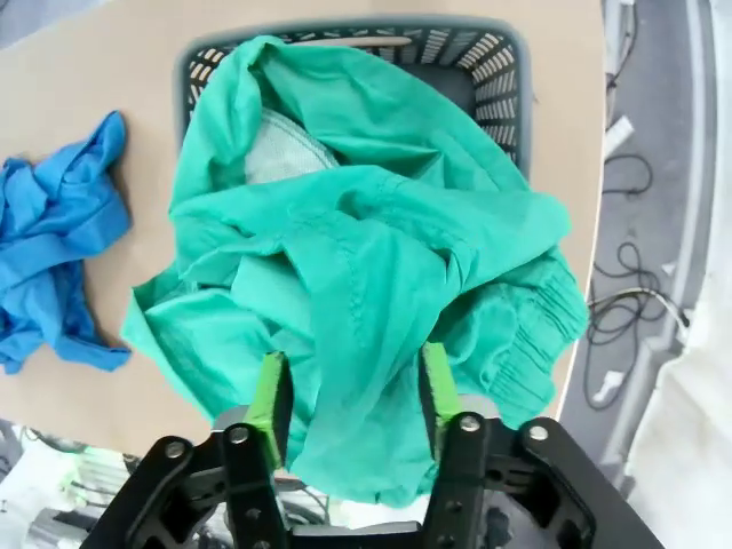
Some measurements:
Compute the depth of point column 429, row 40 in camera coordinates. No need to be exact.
25 cm
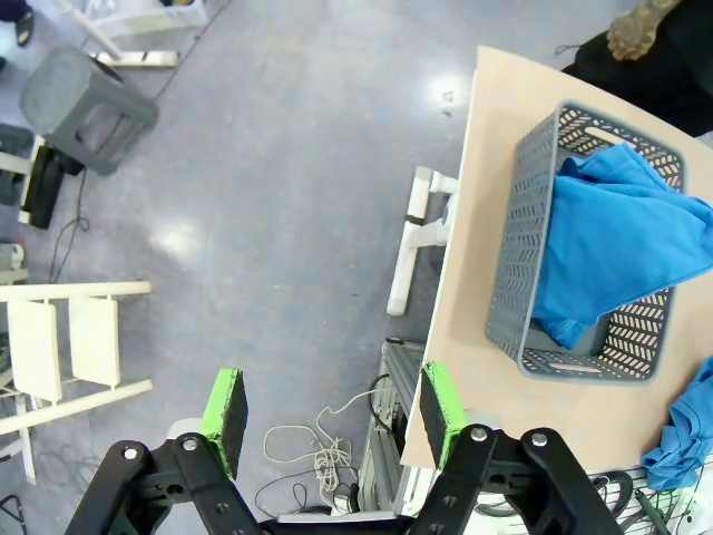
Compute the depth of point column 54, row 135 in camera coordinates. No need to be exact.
91 cm
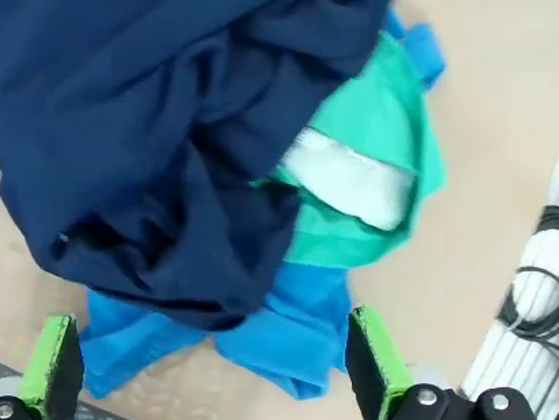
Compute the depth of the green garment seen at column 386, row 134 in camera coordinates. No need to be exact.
28 cm
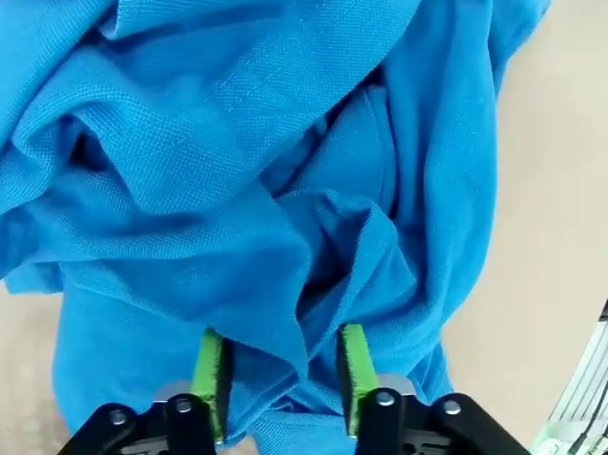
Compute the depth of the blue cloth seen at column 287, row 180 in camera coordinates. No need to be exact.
15 cm
